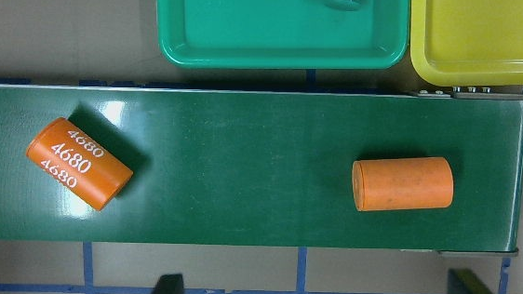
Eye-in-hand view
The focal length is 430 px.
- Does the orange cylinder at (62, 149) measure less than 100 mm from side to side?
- Yes
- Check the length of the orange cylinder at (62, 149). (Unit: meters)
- around 0.085 m
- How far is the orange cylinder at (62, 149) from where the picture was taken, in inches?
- Roughly 15.1 in from the viewpoint.
